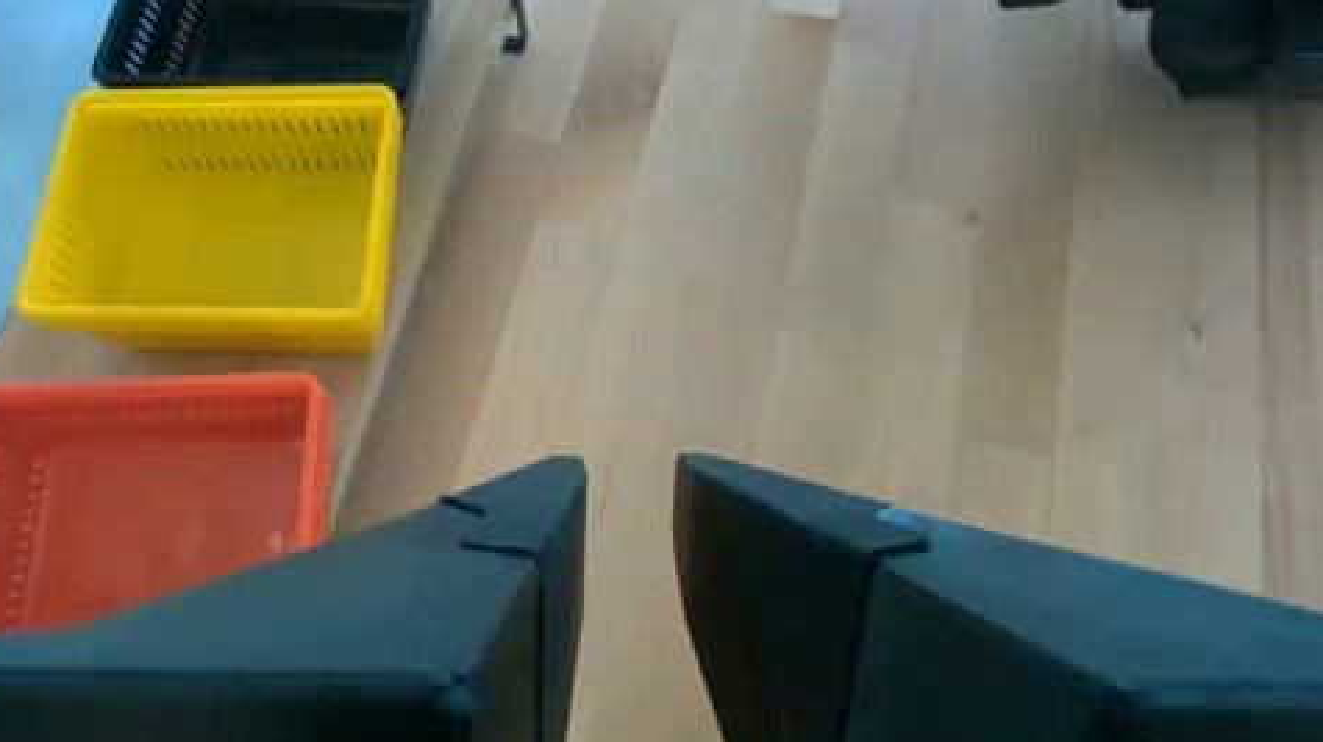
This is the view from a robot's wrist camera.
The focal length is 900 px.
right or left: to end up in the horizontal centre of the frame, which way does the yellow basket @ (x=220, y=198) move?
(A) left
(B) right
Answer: (B) right
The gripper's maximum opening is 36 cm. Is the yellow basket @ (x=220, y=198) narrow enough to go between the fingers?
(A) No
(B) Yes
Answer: (B) Yes
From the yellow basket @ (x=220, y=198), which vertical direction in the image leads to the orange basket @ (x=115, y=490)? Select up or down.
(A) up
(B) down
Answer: (B) down
